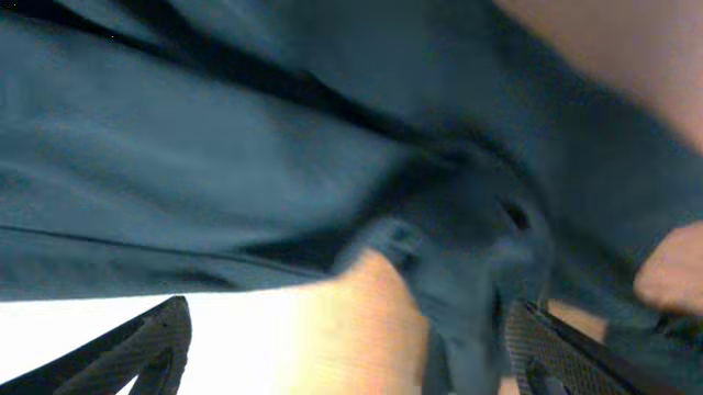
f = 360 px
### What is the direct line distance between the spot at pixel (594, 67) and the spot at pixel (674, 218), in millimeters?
approximately 132mm

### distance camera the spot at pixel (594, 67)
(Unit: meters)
approximately 0.188m

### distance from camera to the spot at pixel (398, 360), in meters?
approximately 0.241m

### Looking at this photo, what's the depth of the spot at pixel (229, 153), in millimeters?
approximately 170mm

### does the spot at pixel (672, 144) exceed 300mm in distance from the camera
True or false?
false

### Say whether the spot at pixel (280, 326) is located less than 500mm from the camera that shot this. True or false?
true

